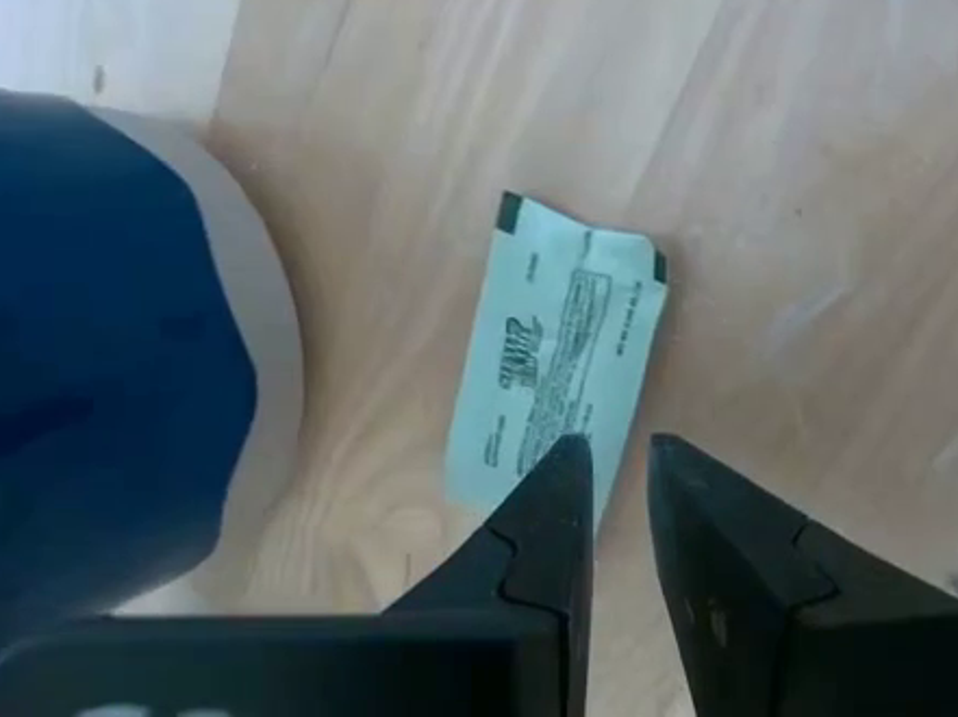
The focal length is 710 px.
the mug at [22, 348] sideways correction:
77 millimetres left
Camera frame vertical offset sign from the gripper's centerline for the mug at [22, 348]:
up
